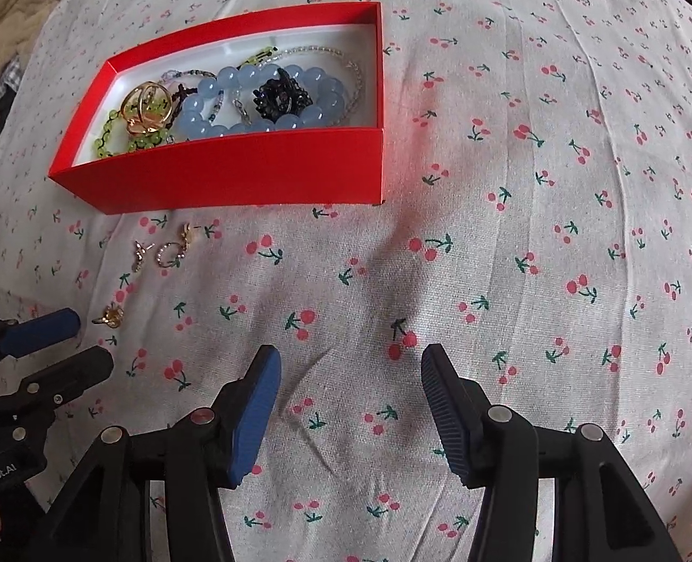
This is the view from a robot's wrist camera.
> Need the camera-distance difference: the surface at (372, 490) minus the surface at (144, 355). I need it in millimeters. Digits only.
-35
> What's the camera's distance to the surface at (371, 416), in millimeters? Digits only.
126
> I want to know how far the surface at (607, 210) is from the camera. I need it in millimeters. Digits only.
133
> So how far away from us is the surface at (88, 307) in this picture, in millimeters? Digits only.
157
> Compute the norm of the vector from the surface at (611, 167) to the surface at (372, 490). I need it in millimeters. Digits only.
212
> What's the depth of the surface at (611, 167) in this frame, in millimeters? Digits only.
137
